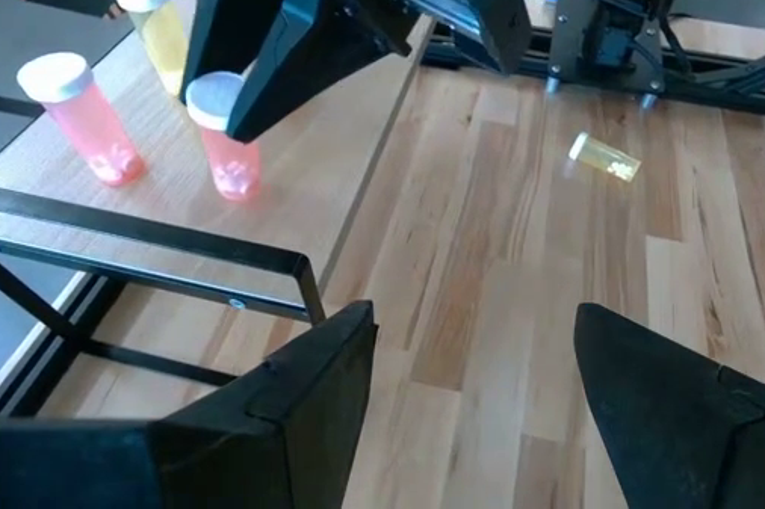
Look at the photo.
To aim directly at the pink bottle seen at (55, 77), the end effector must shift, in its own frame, up.
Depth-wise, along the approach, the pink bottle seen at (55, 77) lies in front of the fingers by 12.1 centimetres.
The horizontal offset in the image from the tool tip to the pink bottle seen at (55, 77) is 17.5 centimetres to the left.
